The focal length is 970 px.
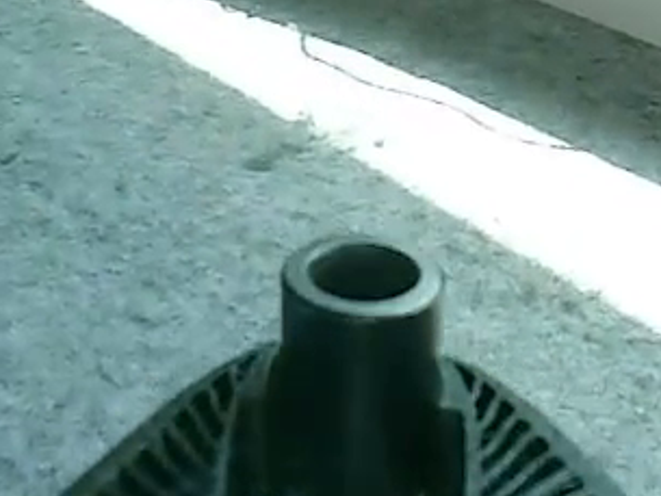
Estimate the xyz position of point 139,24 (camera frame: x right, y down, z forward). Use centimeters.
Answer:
(-9.3, -10.9, 48.0)

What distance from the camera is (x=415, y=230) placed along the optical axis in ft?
1.173

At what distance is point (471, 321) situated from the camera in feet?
1.052

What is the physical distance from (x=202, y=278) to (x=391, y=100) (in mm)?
144

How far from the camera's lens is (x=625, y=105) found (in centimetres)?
44.2

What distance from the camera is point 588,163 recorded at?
40.1 centimetres

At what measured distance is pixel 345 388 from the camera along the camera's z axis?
0.109m

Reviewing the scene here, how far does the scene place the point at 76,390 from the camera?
0.956 feet

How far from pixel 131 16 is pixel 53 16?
3.6cm

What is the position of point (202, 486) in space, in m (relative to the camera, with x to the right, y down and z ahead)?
(-0.013, 0.024, 0.101)

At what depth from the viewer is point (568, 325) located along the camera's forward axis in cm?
32.0

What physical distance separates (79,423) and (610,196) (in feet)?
0.715

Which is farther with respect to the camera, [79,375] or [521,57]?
[521,57]

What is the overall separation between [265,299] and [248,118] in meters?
0.116

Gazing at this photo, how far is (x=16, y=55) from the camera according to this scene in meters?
0.449

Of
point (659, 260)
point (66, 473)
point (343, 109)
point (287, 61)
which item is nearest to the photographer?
point (66, 473)

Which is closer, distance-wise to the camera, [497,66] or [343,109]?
[343,109]

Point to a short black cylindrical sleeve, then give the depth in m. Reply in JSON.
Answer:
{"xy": [363, 354], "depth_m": 0.107}
